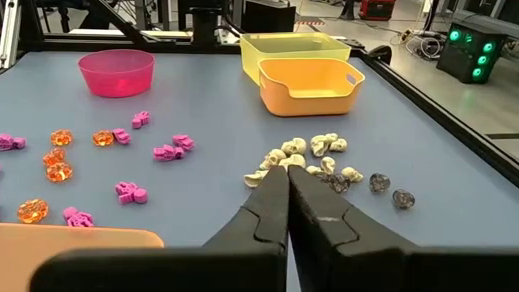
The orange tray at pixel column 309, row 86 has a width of 0.145 m.
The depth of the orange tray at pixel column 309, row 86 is 0.565 m.
